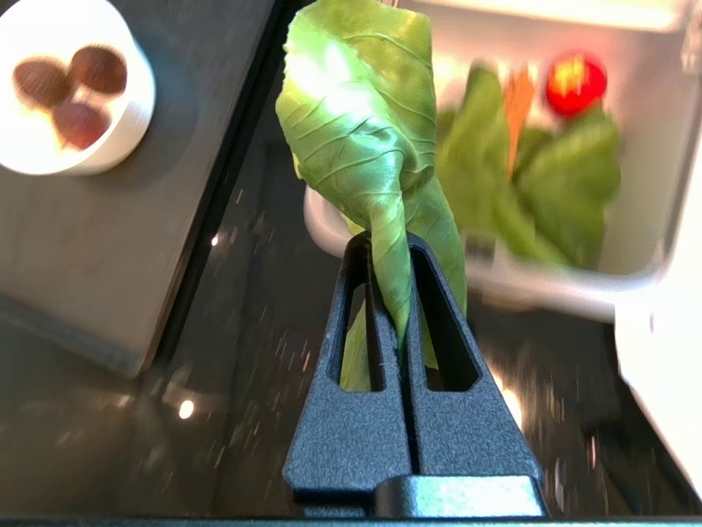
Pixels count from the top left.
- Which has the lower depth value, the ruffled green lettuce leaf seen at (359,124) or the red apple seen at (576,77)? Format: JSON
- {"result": "ruffled green lettuce leaf"}
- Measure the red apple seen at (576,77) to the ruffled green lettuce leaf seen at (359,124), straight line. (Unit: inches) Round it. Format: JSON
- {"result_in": 9}
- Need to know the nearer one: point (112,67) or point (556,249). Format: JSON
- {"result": "point (556,249)"}
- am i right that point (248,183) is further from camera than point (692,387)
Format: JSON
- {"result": true}
